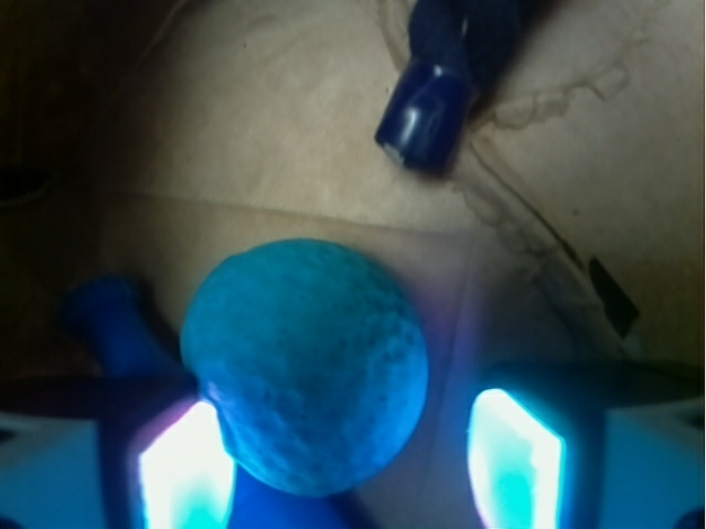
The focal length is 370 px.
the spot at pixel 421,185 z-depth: 3.2 inches.
